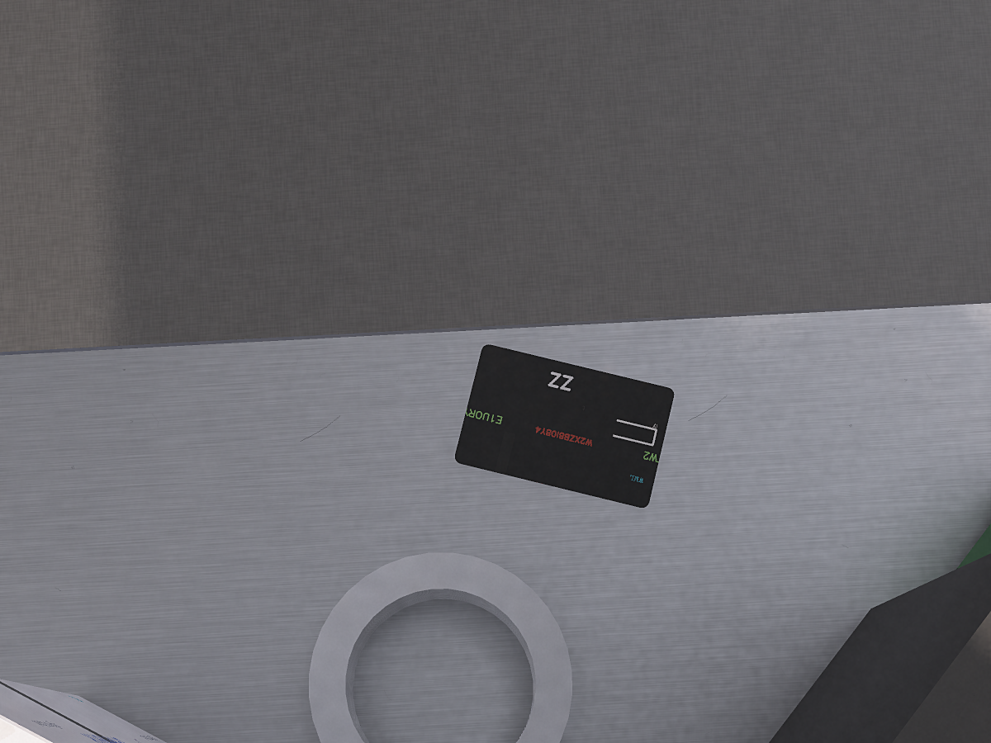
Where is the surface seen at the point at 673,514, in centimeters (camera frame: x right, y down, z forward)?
(7.6, 6.1, 87.6)

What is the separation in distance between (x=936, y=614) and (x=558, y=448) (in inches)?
9.60

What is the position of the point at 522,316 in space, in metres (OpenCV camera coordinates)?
(0.024, -0.049, 1.816)

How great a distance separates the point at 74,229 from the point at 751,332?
1.06 m

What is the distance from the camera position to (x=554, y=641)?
0.82 meters

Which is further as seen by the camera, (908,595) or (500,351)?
(500,351)

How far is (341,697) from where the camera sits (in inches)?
31.98

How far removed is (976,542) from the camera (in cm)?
86.2

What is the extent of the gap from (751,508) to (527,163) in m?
1.00

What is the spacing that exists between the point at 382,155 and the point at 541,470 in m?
1.00

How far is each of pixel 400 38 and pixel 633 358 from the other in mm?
1034

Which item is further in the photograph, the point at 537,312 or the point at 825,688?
the point at 537,312

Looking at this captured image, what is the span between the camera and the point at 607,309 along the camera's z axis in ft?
5.96

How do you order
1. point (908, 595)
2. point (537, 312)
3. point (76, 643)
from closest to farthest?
1. point (908, 595)
2. point (76, 643)
3. point (537, 312)

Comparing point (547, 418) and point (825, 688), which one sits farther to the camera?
point (547, 418)

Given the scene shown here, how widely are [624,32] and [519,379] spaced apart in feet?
3.40

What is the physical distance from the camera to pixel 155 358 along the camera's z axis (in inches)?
34.98

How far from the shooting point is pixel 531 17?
6.142 ft

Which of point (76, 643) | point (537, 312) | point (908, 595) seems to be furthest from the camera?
point (537, 312)

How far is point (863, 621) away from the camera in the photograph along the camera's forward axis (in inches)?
33.83

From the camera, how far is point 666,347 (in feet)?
2.92

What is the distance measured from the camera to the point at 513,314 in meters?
1.82

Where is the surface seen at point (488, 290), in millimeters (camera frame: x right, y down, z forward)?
(-6, -73, 1821)
